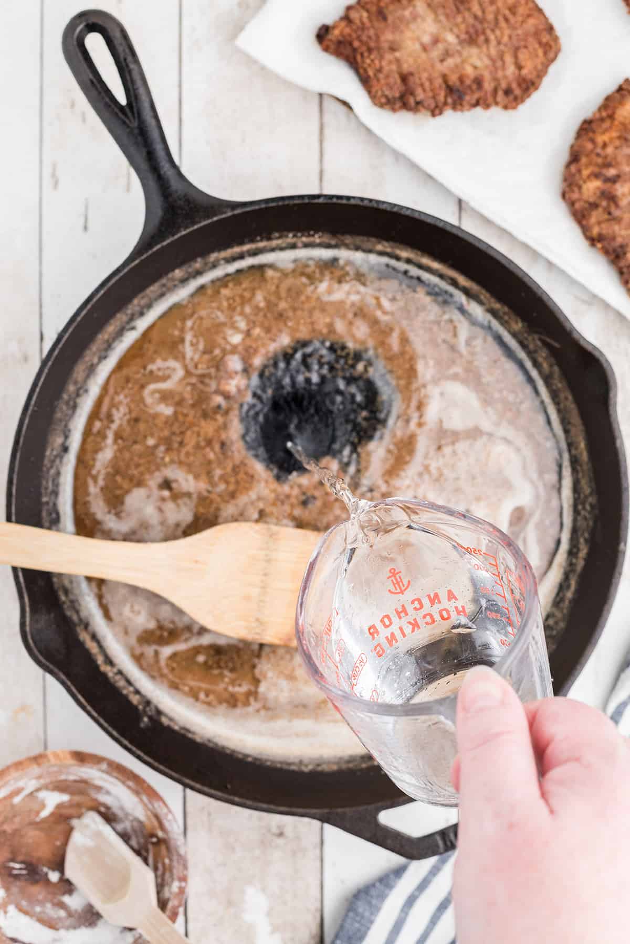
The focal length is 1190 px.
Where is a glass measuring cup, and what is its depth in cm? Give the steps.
Pixel: (418, 629)
Edge pixels: (415, 798), (420, 501)
Size in the image = √((420 - 415)² + (798 - 501)²) = 297 px
True size ≈ 12.9 cm
Distance from the camera = focal length · true size / size in the image = 1190 · 12.9 / 297 = 51.7 cm
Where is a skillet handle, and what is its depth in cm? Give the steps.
Pixel: (137, 130)
Edge pixels: (80, 13), (184, 228)
Size in the image = √((184 - 80)² + (228 - 13)²) = 239 px
True size ≈ 10.6 cm
Distance from the camera = focal length · true size / size in the image = 1190 · 10.6 / 239 = 52.8 cm
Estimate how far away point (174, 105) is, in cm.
59.4
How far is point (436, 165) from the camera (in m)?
0.584
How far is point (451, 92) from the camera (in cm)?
57.0
